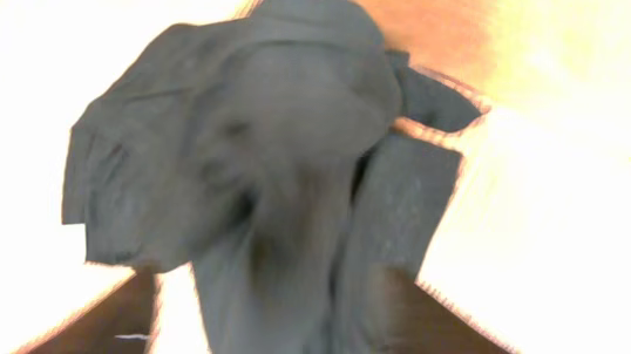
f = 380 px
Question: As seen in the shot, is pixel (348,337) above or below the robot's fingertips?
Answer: below

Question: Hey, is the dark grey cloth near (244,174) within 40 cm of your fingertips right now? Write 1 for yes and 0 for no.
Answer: 1

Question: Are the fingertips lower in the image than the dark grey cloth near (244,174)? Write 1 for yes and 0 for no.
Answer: 1

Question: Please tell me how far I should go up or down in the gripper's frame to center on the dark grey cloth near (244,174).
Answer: 7.4 cm down

